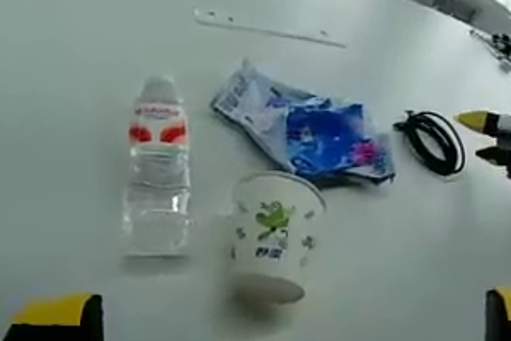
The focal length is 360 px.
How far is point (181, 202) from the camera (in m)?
0.233
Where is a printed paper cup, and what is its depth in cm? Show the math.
Pixel: (275, 234)
Opposite edges: (232, 236), (315, 243)
Span in pixels = √((315 − 232)² + (243 − 236)²) = 83 px
Physical span ≈ 5.8 cm
Distance from the camera = focal length × physical span / span in pixels = 360 × 5.8 / 83 = 25.2 cm
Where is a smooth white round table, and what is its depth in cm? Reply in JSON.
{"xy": [46, 24], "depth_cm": 38.2}
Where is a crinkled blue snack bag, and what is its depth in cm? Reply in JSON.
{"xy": [302, 127], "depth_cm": 36.5}
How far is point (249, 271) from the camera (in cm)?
21.9
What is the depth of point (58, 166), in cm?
25.6
